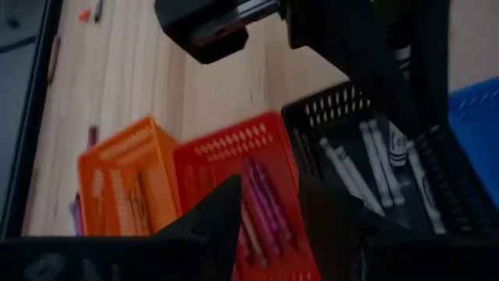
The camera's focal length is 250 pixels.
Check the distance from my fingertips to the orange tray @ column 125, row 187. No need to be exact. Close to 27 centimetres.
